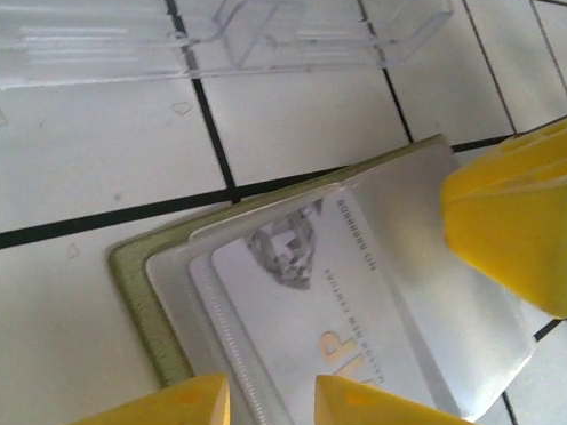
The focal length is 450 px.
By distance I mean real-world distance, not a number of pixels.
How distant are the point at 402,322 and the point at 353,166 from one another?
62mm

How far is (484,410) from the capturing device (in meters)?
0.17

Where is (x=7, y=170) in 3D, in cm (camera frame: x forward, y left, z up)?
(10.7, 6.7, 1.0)

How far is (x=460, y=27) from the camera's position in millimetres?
265

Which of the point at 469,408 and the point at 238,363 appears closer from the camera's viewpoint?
the point at 238,363

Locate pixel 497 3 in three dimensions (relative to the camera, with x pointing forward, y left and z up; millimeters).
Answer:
(306, -140, 136)

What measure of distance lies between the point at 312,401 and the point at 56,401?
68 millimetres

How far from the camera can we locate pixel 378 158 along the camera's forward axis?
7.41 inches

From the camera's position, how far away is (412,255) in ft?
0.56

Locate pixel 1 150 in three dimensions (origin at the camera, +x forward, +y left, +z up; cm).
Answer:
(10.8, 6.9, 1.5)

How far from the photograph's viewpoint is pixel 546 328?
22.9cm

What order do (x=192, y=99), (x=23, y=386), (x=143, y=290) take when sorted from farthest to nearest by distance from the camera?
(x=192, y=99), (x=143, y=290), (x=23, y=386)

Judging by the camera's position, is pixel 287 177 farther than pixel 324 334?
Yes

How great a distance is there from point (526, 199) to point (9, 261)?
0.12 m

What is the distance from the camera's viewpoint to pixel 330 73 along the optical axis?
0.19 meters

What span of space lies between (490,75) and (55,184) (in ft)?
0.82

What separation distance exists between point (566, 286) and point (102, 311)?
0.11m

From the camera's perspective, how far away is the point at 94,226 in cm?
11.5

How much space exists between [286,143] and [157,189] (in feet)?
0.17

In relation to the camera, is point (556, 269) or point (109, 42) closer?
point (556, 269)

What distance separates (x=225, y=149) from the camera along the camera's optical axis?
14.7 centimetres

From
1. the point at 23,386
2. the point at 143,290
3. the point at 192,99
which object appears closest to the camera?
the point at 23,386

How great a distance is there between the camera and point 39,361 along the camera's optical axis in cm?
9.9
